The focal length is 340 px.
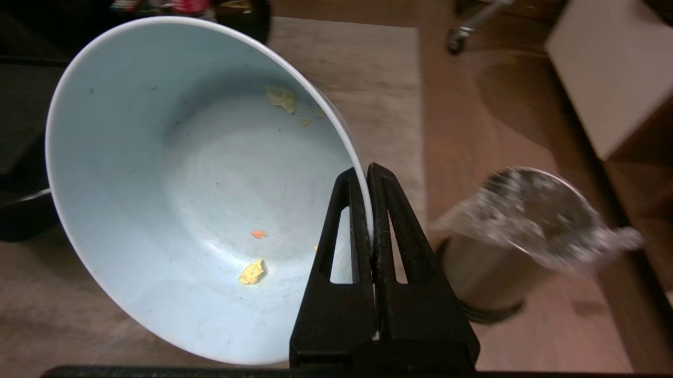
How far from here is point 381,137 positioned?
43.54 inches

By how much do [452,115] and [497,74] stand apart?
33.9 centimetres

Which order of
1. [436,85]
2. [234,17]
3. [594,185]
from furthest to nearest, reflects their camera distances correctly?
[436,85] > [594,185] > [234,17]

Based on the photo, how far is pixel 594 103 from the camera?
101.0 centimetres

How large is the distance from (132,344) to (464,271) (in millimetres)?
726

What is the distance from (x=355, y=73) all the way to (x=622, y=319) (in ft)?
3.549

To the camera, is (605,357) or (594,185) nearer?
(605,357)

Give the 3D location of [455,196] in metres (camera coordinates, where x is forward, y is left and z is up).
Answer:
(0.989, -0.351, -0.013)

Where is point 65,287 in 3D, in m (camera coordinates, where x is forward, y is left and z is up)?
(0.791, 0.624, -0.223)

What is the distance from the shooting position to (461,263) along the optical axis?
731mm

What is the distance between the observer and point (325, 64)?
1.327 m

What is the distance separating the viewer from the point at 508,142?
3.713ft

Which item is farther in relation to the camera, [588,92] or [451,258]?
[588,92]

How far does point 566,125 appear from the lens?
119.1cm

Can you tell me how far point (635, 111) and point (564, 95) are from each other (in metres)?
0.466

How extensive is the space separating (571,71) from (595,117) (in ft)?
0.744

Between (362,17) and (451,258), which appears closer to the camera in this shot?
(451,258)

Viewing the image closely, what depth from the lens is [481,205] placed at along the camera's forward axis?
0.595 metres

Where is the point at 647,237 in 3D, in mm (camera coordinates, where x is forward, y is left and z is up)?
(797, -744, -107)

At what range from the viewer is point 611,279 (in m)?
0.836

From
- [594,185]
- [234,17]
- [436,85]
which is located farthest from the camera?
[436,85]

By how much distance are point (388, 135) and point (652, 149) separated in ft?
2.323

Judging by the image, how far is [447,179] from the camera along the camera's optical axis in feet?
3.364
